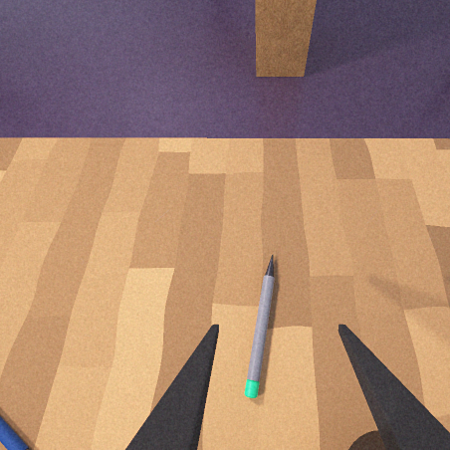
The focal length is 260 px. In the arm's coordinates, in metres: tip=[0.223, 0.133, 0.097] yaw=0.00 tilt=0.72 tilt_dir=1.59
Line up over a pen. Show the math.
Pen: pixel (260, 333)
Where the gripper would land if lowered straight down: (269, 333)
Offset right in the image ≈ -0.007 m
Offset up in the image ≈ 0.000 m
Image right, in the arm's axes = (cos(yaw), sin(yaw)) = (cos(0.00), sin(0.00)) = (1.000, 0.000)
Image up, in the arm's axes = (-sin(yaw), cos(yaw)) = (0.000, 1.000)
Move = offset right * image right + offset up * image up = -0.007 * (1.000, 0.000) + 0.000 * (0.000, 1.000) = (-0.007, 0.000) m
New position = tip + move = (0.223, 0.133) + (-0.007, 0.000) = (0.216, 0.133) m
Length of the move = sqrt((-0.007)^2 + 0.000^2) = 0.007 m
Lined up before moving (within 0.02 m)? 0.007 < 0.02, so yes
